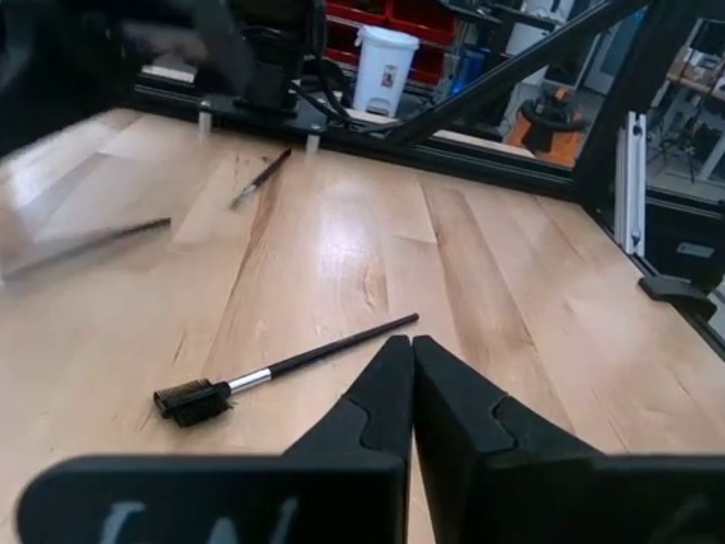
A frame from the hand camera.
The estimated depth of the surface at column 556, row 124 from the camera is 301.7 cm.
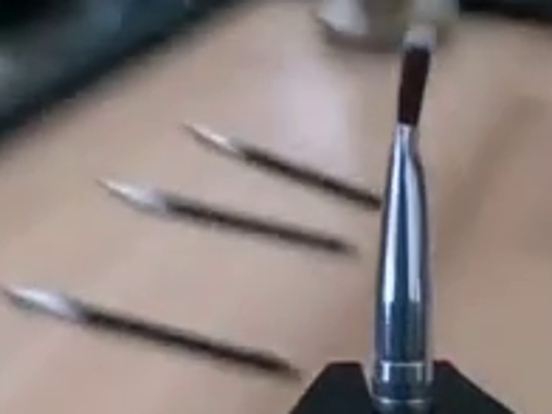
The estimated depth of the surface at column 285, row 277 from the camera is 41.2 cm.
